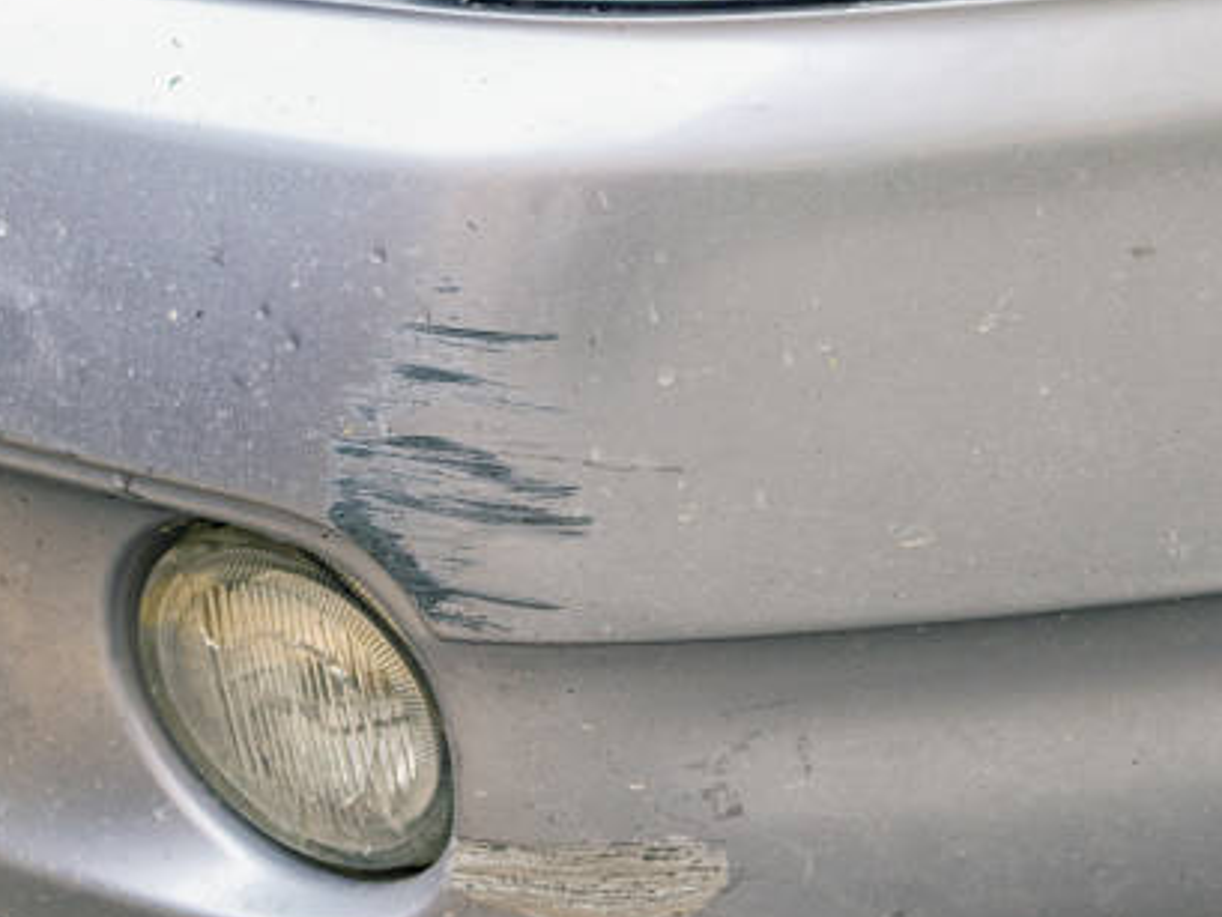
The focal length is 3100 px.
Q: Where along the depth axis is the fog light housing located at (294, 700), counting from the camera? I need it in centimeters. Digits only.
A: 110.1
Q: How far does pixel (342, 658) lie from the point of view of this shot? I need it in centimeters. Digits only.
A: 108.1
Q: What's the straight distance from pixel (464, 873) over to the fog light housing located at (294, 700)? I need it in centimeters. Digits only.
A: 8.8
